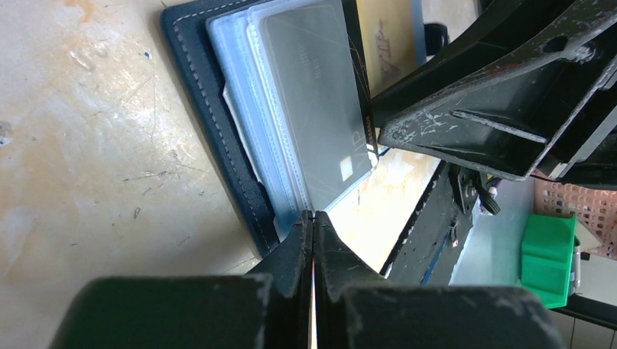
The spot at (478, 220) is how far from the spot at (567, 85)? I need it in m. Roughly is fine.

0.28 m

Need depth of the spot at (291, 68) from the camera. I need it in m. Roughly is fine.

0.13 m

Is it the spot at (275, 49) or the spot at (548, 111) that's farther from the camera?

the spot at (548, 111)

Estimate the distance between the camera and the spot at (478, 220). I need it in m. Roughly is fine.

0.39 m

